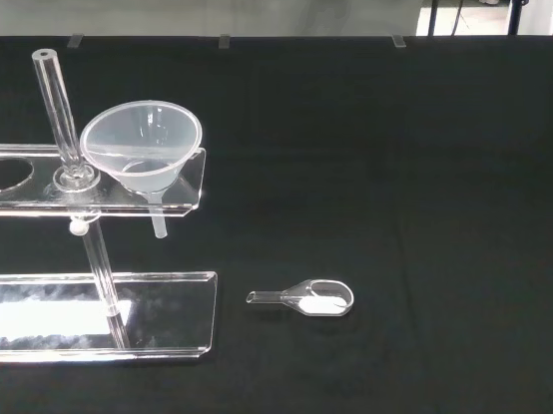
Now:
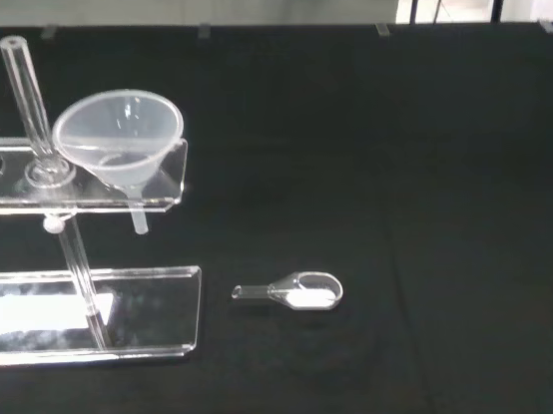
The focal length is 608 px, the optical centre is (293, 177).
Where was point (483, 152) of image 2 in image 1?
[496, 164]
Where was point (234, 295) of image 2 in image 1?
[248, 300]
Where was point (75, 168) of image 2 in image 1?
[100, 173]
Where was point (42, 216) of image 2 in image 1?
[68, 219]
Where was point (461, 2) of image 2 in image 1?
[481, 14]
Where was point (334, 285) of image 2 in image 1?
[346, 293]
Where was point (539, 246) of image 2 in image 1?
[550, 259]
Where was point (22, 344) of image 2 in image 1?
[46, 342]
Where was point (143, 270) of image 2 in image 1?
[161, 274]
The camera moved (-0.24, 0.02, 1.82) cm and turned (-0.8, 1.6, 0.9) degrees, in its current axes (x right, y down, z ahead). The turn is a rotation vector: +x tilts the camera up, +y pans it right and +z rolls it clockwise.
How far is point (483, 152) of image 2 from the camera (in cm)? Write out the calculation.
Match in image 1: (496, 164)
Lens distortion: small
Without the rotation = (496, 164) rotated by (0.8, -1.6, -0.9) degrees = (477, 153)
Shift in x = 477 − 483 = -6 px, too small to triangulate
Depth ≈ 78.0 cm
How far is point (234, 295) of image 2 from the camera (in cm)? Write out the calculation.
Match in image 1: (248, 300)
Lens distortion: small
Without the rotation = (248, 300) rotated by (0.8, -1.6, -0.9) degrees = (233, 292)
Shift in y = 292 − 295 = -3 px, too small to triangulate
Depth ≈ 59.1 cm
